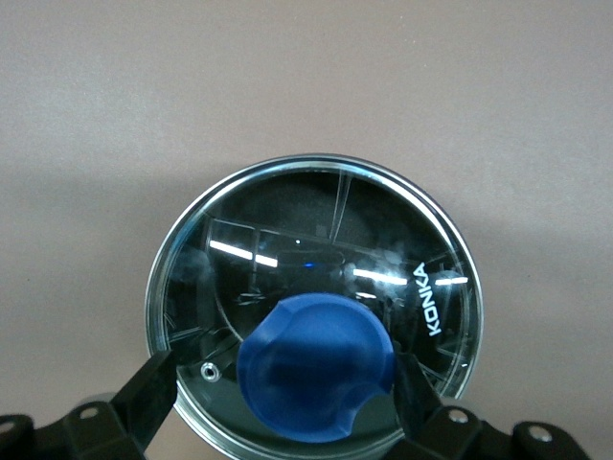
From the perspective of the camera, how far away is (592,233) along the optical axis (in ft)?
0.853

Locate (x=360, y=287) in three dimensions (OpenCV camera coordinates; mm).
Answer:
(25, 26, 185)

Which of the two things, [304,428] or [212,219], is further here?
[212,219]

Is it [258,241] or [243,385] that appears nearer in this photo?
[243,385]

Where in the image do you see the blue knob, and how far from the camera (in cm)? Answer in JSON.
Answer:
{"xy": [316, 367], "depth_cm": 14.1}

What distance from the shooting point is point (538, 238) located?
10.29 inches

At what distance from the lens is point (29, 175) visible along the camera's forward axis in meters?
0.267

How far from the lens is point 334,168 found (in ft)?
0.590

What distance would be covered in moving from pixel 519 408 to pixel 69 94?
0.400 m

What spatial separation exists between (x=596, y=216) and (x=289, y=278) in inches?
8.86

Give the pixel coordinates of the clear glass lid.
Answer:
(288,260)

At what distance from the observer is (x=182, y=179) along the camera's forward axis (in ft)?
0.866

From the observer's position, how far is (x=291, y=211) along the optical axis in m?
0.193

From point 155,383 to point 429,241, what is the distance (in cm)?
13.5

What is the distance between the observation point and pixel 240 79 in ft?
0.834

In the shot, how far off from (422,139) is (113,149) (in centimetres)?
21.8

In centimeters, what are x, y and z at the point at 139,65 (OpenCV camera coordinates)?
(-11.8, -11.7, 25.5)

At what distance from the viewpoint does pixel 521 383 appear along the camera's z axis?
0.274 meters
